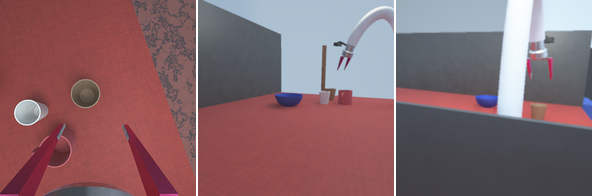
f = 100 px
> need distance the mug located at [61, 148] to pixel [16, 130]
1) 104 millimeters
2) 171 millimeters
2
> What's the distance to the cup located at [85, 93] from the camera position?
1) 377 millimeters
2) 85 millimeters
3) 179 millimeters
1
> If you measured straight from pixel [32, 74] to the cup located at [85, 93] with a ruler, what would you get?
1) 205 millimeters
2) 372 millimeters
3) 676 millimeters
1
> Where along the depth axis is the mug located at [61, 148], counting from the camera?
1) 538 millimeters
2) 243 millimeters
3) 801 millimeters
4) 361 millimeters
4
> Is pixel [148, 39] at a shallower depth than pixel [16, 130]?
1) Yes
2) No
2
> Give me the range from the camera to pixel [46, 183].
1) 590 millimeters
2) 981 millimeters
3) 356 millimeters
3
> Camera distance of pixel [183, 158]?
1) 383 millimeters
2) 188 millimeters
1
